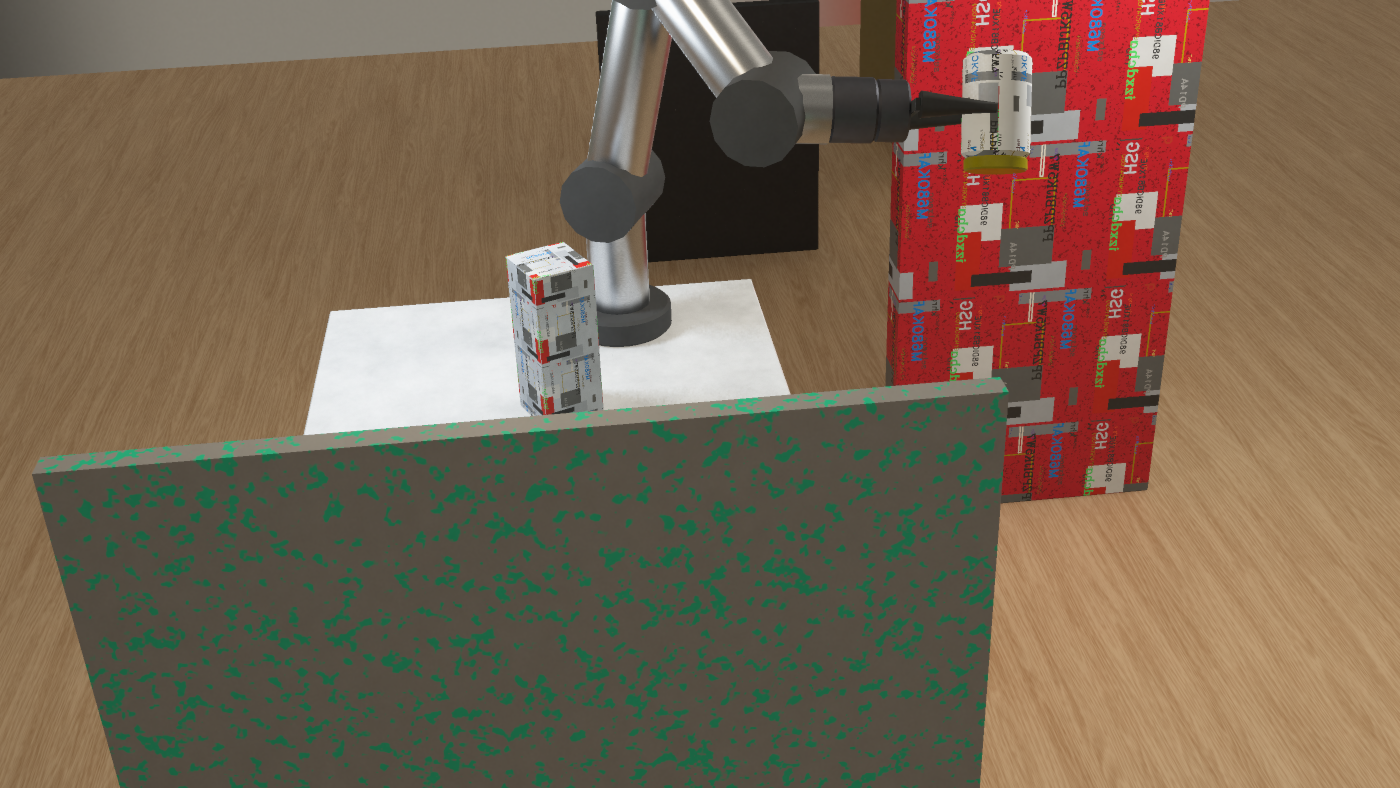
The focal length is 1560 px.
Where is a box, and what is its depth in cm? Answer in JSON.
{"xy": [555, 330], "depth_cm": 177.9}
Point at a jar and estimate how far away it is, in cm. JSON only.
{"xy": [1011, 121], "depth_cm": 174.7}
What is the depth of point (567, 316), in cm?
178.0
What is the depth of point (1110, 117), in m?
2.739
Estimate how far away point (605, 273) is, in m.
2.000
